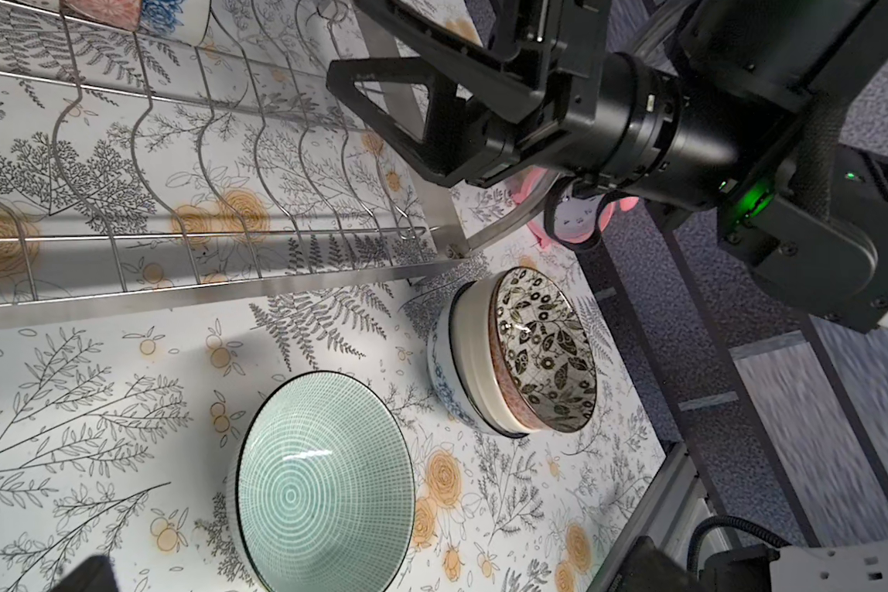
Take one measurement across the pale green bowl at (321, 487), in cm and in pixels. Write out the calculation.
Physical size ≈ 10.5 cm
Edge pixels: (237, 455), (410, 534)
Size in the image = √((410 - 237)² + (534 - 455)²) = 190 px
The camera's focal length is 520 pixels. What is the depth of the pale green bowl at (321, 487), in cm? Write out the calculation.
Depth = focal length × physical size / size in the image = 520 × 10.5 / 190 = 28.7 cm
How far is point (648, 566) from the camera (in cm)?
8.7
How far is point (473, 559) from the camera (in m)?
0.393
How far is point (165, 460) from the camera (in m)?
0.276
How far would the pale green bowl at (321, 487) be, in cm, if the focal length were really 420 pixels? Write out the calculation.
Depth = focal length × physical size / size in the image = 420 × 10.5 / 190 = 23.2 cm
